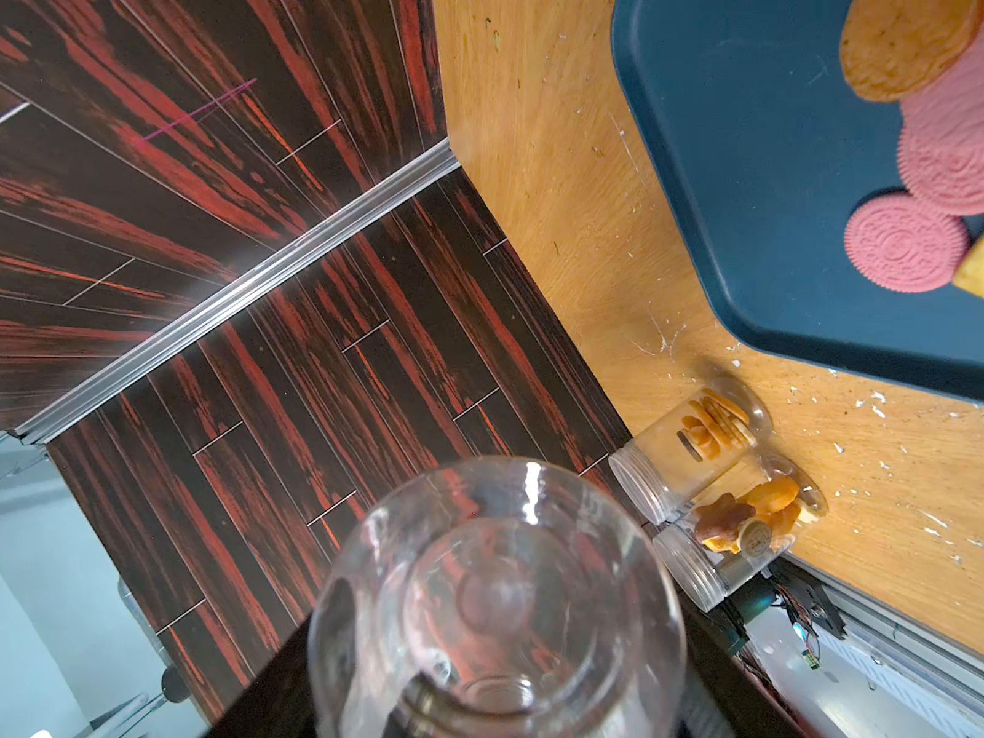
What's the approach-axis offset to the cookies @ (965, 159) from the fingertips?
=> 9 centimetres
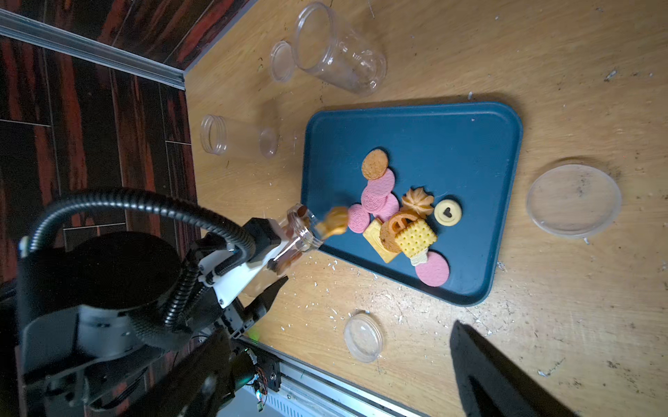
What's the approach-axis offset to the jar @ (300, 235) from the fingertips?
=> 16 centimetres
